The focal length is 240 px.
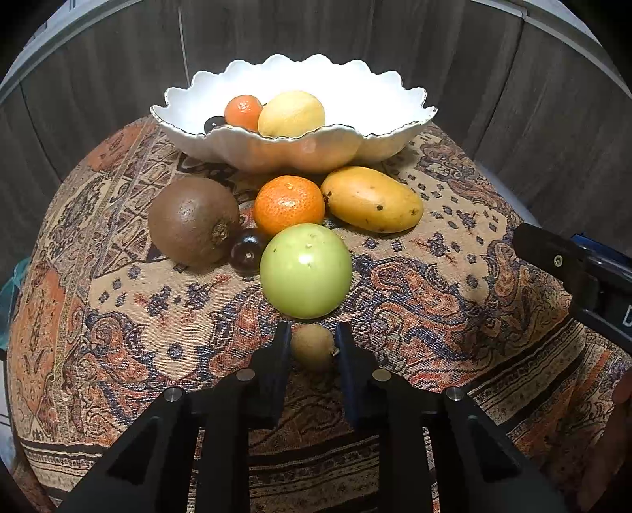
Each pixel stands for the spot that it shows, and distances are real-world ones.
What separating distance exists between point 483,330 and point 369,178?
5.02 inches

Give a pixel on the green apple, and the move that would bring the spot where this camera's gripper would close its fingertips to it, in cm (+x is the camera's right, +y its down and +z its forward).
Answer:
(306, 270), offset (-0.3, -3.4, -2.3)

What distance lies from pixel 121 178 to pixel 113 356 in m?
0.200

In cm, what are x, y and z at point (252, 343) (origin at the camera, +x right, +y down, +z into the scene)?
(-3.3, 4.0, 12.3)

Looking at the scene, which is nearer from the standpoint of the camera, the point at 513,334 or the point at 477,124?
the point at 513,334

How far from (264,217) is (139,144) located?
0.265 meters

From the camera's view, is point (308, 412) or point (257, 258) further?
point (257, 258)

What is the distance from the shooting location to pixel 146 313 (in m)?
0.125

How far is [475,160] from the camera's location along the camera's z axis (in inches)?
13.72

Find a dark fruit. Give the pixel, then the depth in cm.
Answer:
(213, 123), 19.9 cm

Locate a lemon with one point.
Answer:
(291,113)

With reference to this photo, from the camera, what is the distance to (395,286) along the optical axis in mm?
146

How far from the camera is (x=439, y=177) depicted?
8.33 inches

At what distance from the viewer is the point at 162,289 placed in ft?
0.444

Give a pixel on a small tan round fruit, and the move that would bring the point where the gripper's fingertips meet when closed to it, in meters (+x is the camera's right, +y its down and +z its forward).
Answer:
(311, 345), offset (0.000, 0.000, -0.026)

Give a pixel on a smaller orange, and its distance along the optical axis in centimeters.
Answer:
[243, 111], 18.4 centimeters

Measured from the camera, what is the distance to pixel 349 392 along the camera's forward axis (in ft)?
0.237

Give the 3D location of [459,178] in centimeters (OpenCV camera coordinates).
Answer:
(15.8, -9.7, 21.5)

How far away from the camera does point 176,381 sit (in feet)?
0.348

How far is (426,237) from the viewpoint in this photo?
16.8cm

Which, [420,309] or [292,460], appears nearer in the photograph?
[292,460]

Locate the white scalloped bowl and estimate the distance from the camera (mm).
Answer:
[355, 94], 260 mm

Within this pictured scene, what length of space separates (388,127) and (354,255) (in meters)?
0.166
